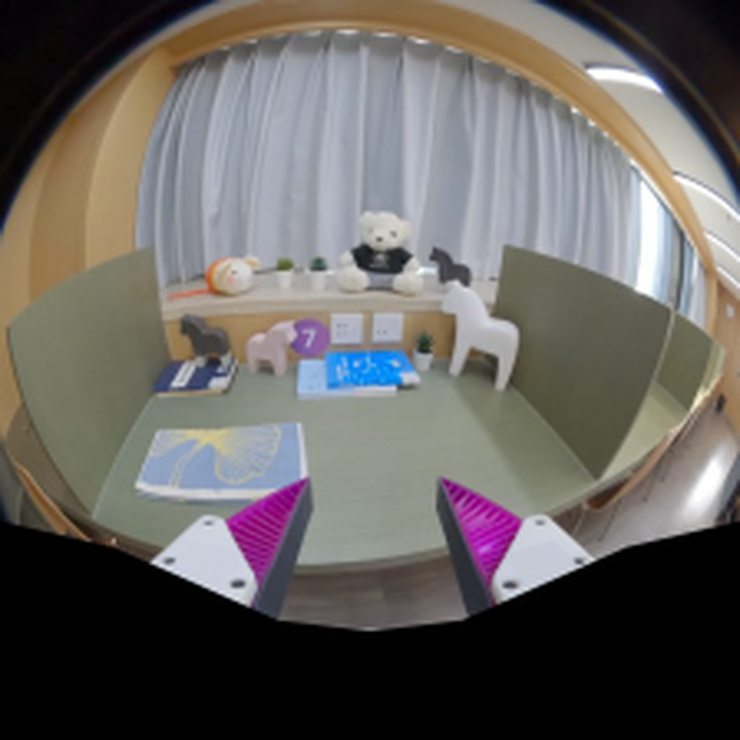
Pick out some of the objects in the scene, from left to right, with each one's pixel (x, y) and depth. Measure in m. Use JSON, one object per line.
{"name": "dark blue book", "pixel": [180, 378], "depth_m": 0.672}
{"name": "black horse figurine", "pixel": [206, 341], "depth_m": 0.690}
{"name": "orange and white plush toy", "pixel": [229, 275], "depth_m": 0.727}
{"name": "blue book", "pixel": [236, 460], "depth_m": 0.481}
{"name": "pink horse figurine", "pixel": [272, 345], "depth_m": 0.730}
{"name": "small potted plant", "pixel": [282, 269], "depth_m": 0.829}
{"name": "purple round sign", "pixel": [312, 335], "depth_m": 0.809}
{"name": "blue book", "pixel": [312, 374], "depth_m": 0.763}
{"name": "small potted plant", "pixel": [318, 269], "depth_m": 0.811}
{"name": "white wall socket", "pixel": [345, 328], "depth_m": 0.813}
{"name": "blue book", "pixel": [374, 368], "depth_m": 0.785}
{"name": "white teddy bear", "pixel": [381, 259], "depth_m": 0.808}
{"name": "white wall socket", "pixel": [388, 328], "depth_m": 0.835}
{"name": "small potted plant", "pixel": [424, 348], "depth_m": 0.830}
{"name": "black horse figurine", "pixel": [450, 269], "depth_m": 0.847}
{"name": "white horse figurine", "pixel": [474, 325], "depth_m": 0.740}

